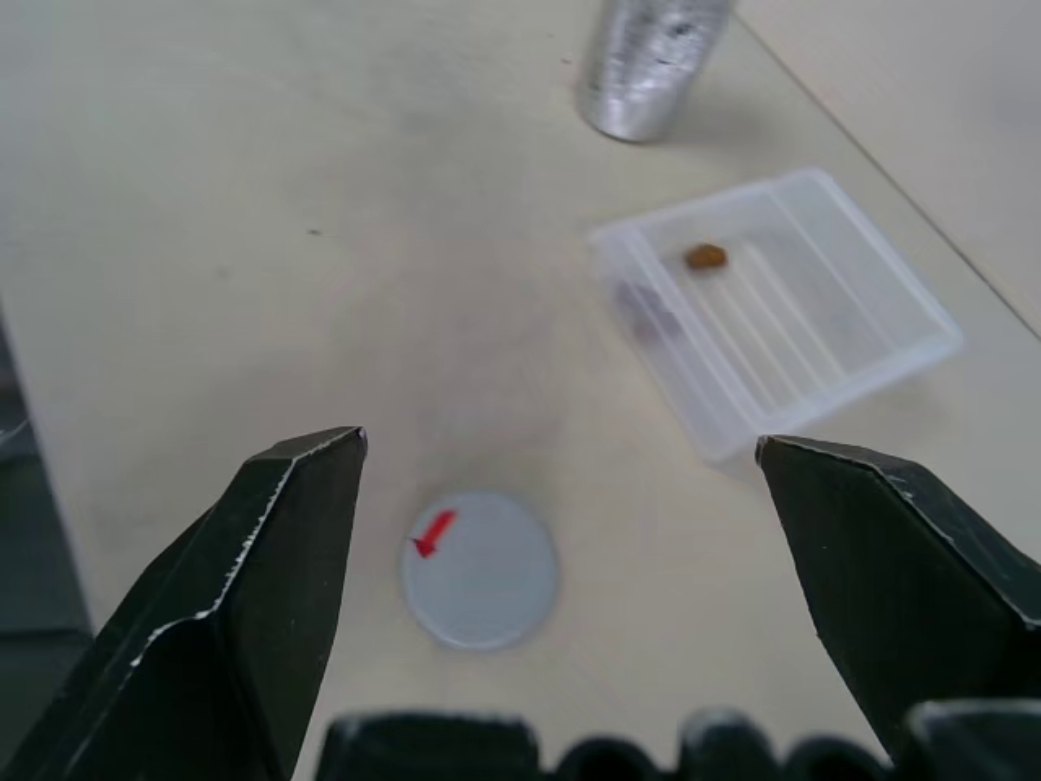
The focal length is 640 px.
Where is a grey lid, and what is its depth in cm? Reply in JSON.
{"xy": [479, 560], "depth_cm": 21.4}
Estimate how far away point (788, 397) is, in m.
0.262
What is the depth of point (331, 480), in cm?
8.7
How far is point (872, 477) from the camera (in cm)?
7.5
